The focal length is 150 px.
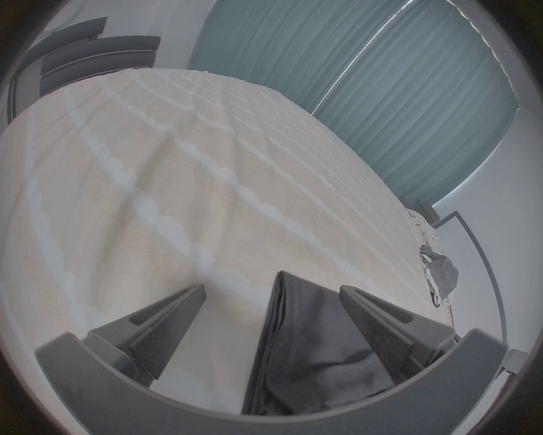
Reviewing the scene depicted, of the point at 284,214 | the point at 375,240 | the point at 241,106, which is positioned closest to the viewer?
the point at 284,214

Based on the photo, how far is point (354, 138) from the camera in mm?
1209

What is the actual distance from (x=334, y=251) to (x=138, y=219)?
19.3cm

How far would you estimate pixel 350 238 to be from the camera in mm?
205

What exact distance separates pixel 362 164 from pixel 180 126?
914 millimetres

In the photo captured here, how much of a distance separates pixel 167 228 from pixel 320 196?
206 millimetres

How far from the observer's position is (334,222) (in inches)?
8.07

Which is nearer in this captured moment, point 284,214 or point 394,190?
point 284,214

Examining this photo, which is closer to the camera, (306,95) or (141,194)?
(141,194)

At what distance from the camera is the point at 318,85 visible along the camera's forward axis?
3.378ft

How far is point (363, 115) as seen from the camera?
3.434ft

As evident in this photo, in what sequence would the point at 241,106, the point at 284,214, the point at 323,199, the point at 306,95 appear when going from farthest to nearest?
the point at 306,95, the point at 241,106, the point at 323,199, the point at 284,214

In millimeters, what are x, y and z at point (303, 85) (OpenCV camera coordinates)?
(307, -1245, 1073)

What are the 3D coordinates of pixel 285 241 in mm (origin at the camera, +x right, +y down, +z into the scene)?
(13, 23, 138)

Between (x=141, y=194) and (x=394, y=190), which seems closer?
(x=141, y=194)

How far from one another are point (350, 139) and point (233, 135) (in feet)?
4.878

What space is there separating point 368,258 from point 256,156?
23.3 cm

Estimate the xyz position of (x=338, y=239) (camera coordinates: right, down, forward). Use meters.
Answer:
(0.091, 0.030, 0.186)

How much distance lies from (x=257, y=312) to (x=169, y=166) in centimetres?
14.2

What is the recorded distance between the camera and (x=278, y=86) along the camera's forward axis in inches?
45.21

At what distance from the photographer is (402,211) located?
0.776m

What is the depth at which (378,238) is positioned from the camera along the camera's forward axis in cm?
27.2

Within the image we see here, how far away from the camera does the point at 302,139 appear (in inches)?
14.14
